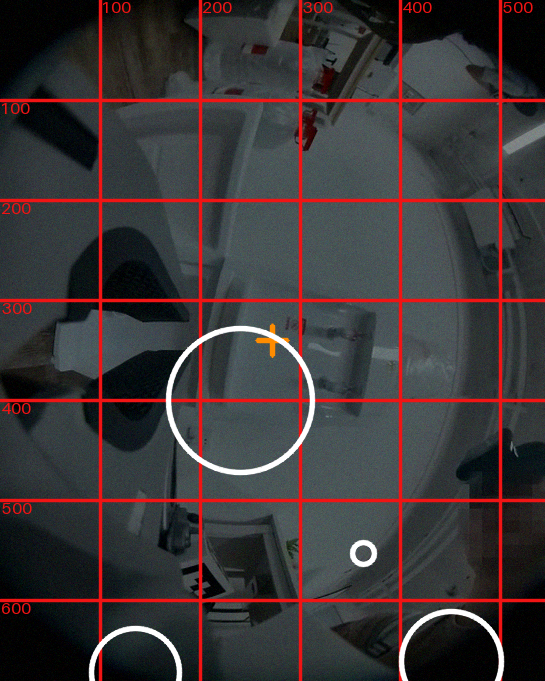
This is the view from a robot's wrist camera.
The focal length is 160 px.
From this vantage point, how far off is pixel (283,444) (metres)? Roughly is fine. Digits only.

0.59

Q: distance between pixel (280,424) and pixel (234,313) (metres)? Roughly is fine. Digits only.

0.22

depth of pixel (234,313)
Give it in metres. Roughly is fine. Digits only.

0.25

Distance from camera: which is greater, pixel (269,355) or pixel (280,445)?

pixel (280,445)

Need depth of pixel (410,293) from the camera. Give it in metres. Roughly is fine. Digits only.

0.71

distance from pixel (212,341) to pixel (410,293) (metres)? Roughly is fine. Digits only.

1.02

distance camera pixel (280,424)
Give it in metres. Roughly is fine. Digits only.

0.29

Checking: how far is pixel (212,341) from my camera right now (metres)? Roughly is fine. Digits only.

0.26

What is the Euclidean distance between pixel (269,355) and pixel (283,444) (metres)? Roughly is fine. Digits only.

0.48

